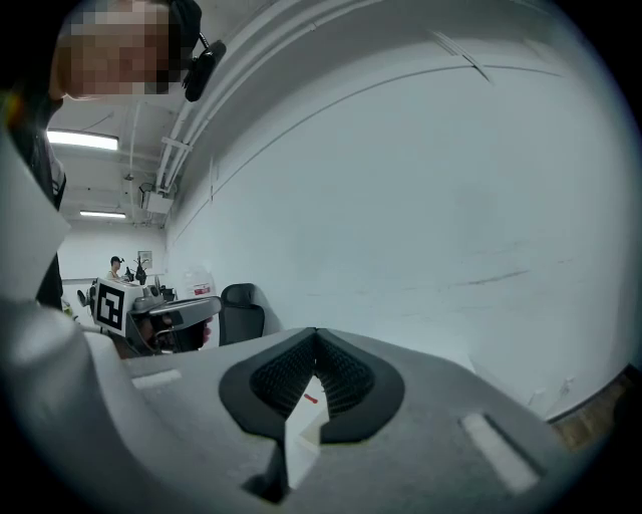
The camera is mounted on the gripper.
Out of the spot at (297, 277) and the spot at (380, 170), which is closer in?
The spot at (380, 170)
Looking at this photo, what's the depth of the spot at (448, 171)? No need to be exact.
About 44 centimetres
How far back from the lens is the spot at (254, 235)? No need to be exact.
About 102 centimetres
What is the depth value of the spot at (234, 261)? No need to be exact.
About 116 centimetres
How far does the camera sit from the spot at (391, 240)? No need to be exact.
About 57 centimetres
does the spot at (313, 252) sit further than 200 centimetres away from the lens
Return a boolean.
False
